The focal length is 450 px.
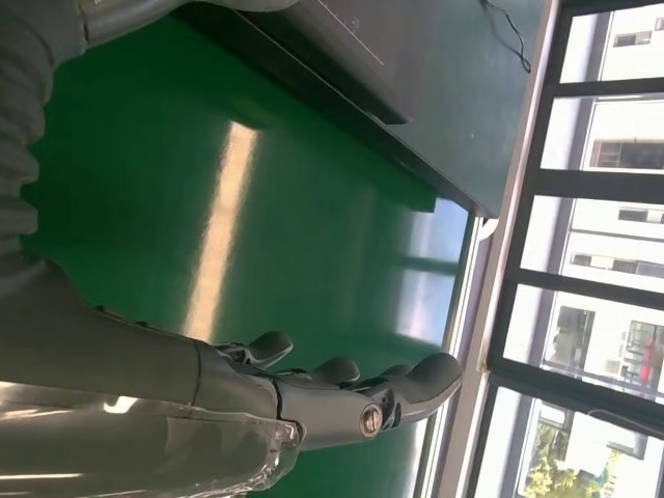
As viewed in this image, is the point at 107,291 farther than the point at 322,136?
No

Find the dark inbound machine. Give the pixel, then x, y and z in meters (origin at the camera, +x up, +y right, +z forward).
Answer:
(339, 53), at (0.119, 0.005, 0.273)

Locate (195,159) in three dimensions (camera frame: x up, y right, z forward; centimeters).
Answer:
(5.7, -8.6, 28.4)

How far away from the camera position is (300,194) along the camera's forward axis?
0.359 m

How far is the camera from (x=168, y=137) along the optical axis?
0.268m

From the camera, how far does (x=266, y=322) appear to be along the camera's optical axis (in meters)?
0.351

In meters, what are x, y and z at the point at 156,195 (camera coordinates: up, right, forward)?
(0.032, -0.104, 0.267)

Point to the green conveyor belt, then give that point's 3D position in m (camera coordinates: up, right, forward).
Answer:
(216,187), at (0.041, -0.076, 0.298)

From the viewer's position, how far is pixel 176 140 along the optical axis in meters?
0.272

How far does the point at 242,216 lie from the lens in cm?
31.9

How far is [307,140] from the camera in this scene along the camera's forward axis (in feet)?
1.167

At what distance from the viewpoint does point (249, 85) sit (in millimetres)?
305

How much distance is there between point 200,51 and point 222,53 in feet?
0.053

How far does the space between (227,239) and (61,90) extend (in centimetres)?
13.0

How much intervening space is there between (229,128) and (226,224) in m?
0.065

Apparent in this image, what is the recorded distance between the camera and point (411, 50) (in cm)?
32.9

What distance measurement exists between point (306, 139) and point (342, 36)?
0.320 ft
